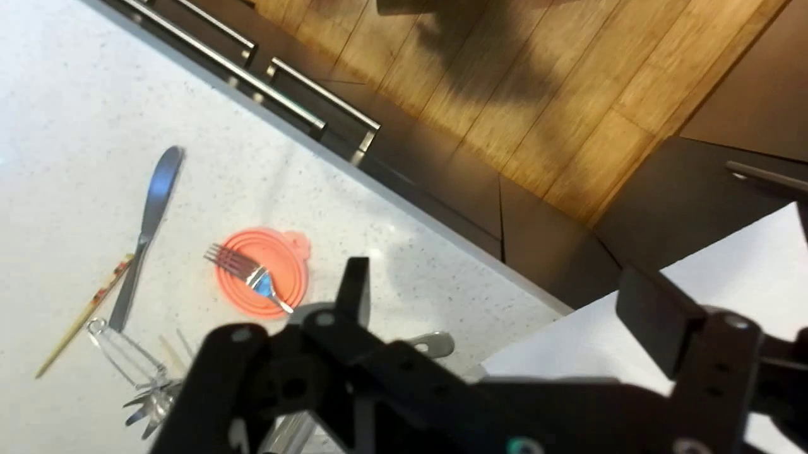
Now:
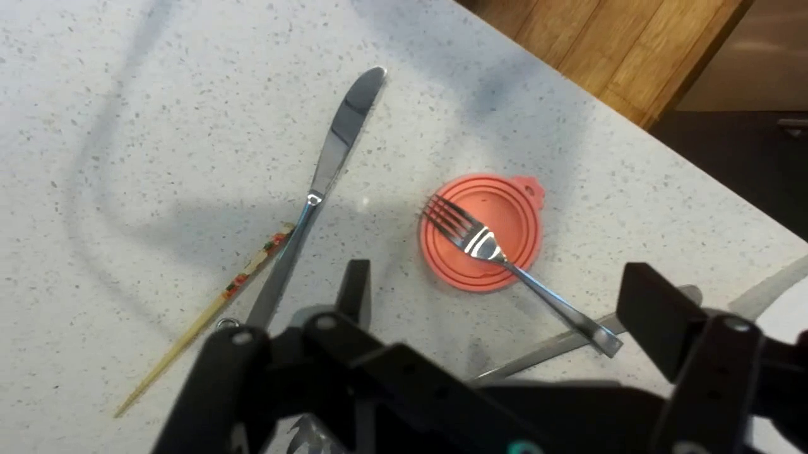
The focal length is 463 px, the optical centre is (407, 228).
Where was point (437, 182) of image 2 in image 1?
[229, 231]
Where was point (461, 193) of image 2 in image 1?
[242, 243]
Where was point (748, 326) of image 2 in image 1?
on the gripper
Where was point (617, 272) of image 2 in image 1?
[378, 314]
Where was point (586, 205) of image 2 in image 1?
[346, 258]
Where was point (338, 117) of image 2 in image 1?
[153, 180]
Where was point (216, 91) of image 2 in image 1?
[76, 158]
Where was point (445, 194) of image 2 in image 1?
[229, 243]
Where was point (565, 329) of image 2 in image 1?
hidden
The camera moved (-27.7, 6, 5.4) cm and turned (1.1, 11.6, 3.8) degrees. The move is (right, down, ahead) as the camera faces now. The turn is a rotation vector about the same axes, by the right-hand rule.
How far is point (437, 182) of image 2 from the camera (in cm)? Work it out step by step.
In image 1: (229, 231)
Lens distortion: small
Without the rotation = (229, 231) rotated by (-1.1, -11.6, -3.8) degrees = (111, 257)
Disparity in x = 111 - 437 = -326 px
Pixels from centre = 111 - 407 = -296 px
Depth = (focal length × move right - pixels from centre × move ahead) / disparity = (463 × (-27.7) - (-296) × 5.4) / (-326) = (-12825.1 - (-1598.4)) / (-326) = -11226.7 / (-326) = 34.4 cm
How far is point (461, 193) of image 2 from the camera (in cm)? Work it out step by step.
In image 1: (242, 243)
Lens distortion: small
Without the rotation = (242, 243) rotated by (-1.1, -11.6, -3.8) degrees = (128, 269)
Disparity in x = 128 - 461 = -333 px
Pixels from centre = 128 - 407 = -279 px
Depth = (focal length × move right - pixels from centre × move ahead) / disparity = (463 × (-27.7) - (-279) × 5.4) / (-333) = (-12825.1 - (-1506.6)) / (-333) = -11318.5 / (-333) = 34.0 cm
